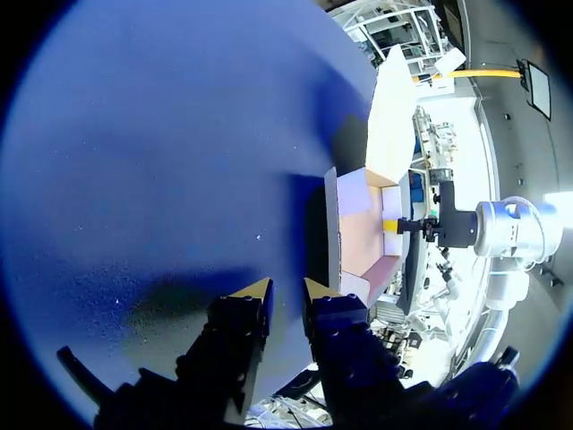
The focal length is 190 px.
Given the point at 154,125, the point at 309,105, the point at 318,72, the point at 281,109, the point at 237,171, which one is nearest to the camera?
the point at 154,125

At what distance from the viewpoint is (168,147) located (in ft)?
0.284

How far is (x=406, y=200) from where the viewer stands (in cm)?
56.7

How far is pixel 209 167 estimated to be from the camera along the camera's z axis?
0.106 meters

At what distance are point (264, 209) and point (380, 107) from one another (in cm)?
14.7

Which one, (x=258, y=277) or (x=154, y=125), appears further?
(x=258, y=277)

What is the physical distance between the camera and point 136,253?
7.3 centimetres

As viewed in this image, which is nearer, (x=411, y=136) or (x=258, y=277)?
(x=258, y=277)

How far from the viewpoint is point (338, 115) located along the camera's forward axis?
22.5 centimetres

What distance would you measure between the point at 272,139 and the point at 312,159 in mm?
52

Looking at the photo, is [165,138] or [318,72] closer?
[165,138]

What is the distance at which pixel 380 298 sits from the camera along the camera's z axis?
1.334m

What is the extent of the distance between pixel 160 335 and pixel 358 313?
110mm

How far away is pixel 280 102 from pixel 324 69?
0.134 m

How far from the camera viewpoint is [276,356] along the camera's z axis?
0.138 metres

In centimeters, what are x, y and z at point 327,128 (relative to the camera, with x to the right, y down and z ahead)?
(4.5, -9.4, 20.0)

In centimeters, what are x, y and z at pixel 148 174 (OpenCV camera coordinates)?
(-7.4, -1.9, 7.9)

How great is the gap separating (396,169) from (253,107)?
23.8 cm

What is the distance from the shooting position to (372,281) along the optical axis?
25.1cm

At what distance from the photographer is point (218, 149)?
110 mm

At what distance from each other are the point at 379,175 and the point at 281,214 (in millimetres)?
143

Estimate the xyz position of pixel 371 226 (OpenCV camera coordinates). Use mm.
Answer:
(134, 26, 285)

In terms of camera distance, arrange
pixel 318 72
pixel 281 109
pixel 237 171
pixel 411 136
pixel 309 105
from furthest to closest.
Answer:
pixel 411 136, pixel 318 72, pixel 309 105, pixel 281 109, pixel 237 171
